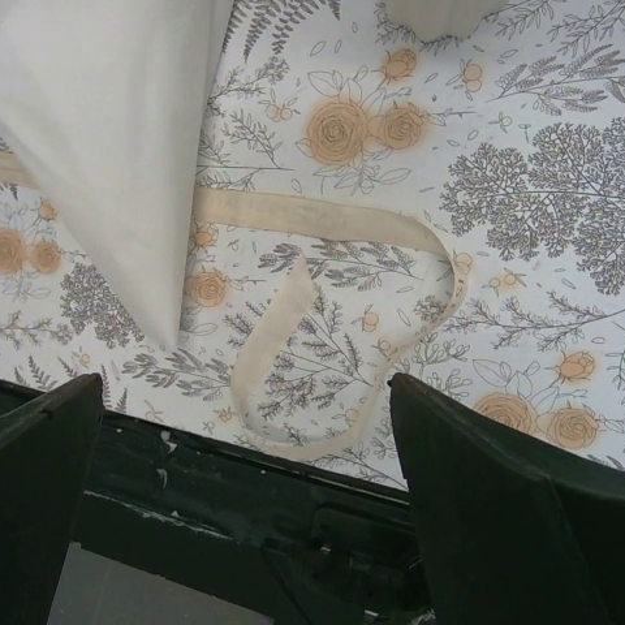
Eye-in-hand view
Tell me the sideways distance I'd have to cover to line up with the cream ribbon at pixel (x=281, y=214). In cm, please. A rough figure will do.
In the left-right direction, the cream ribbon at pixel (x=281, y=214) is displaced from the claw by 2 centimetres to the right.

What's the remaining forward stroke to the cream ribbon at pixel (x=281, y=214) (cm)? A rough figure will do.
The along-axis distance from the fingertips to the cream ribbon at pixel (x=281, y=214) works out to 21 centimetres.

